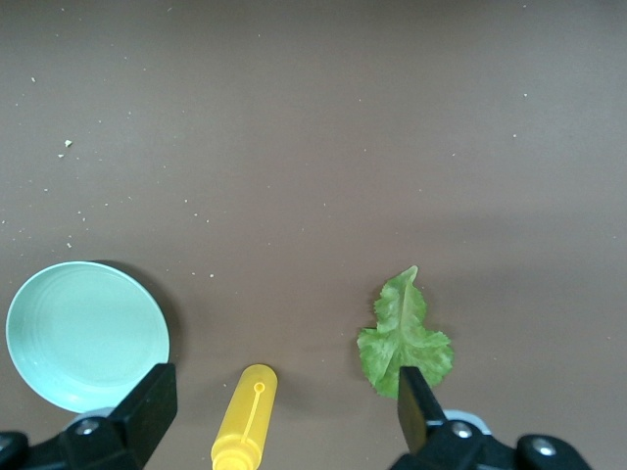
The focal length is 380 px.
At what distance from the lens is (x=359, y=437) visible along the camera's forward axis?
0.503m

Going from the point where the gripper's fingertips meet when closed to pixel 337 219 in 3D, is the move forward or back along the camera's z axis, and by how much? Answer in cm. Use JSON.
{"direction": "forward", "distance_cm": 29.0}

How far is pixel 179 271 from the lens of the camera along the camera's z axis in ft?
1.531

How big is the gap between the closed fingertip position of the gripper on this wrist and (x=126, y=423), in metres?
0.069

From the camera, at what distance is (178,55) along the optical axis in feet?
1.392

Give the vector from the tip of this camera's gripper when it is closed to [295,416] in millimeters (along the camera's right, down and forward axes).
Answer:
(-17, 178, 335)

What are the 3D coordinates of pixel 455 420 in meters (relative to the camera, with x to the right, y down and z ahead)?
(0.041, 0.054, 0.110)

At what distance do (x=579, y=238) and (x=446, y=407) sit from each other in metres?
0.270

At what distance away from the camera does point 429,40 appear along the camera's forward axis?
0.419 meters

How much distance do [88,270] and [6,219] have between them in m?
0.122

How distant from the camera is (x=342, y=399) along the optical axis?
49.4 cm

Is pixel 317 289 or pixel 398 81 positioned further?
pixel 317 289

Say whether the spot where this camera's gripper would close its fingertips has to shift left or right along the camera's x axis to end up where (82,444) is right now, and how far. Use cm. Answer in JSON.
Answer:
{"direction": "left", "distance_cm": 5.0}

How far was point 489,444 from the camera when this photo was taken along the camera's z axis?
0.102m

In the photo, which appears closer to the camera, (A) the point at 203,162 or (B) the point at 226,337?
(A) the point at 203,162

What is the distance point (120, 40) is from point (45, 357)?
398 millimetres

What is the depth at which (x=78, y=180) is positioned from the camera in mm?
449

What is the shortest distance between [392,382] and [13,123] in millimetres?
553

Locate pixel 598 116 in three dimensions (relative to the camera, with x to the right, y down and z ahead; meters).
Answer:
(0.323, -0.139, 0.430)

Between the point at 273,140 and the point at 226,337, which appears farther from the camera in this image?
the point at 226,337

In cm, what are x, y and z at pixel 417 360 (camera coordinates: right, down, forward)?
(12.8, 15.6, 47.7)

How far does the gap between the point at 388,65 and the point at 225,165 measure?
0.218 meters

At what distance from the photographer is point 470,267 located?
462 millimetres

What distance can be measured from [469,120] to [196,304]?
394 millimetres

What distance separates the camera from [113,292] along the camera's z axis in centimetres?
46.1
